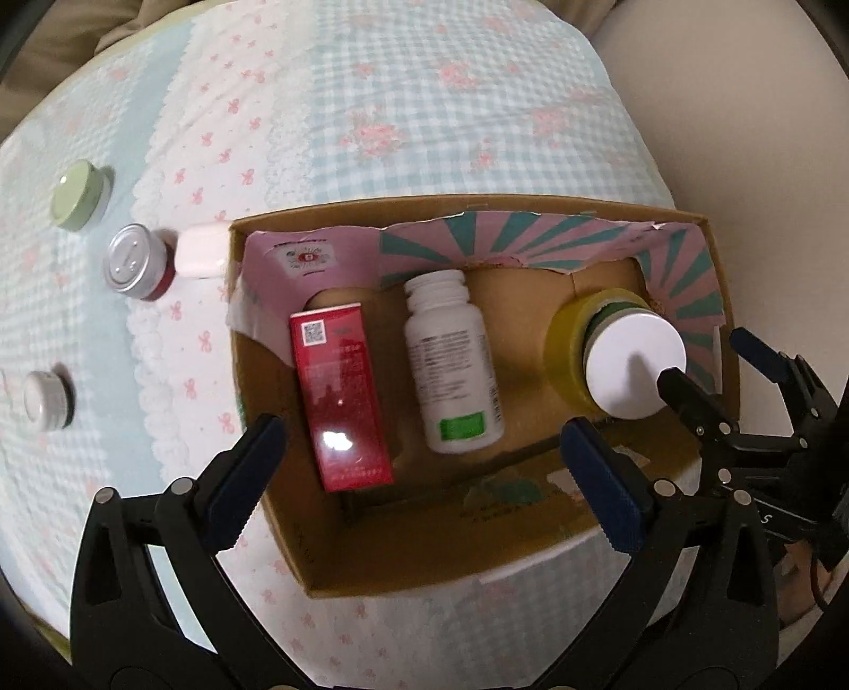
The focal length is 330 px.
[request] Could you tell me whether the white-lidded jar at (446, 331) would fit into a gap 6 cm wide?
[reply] Yes.
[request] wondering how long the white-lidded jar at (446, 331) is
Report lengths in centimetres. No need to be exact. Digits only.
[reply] 10
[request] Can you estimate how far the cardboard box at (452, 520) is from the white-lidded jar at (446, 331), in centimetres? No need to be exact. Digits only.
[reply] 11
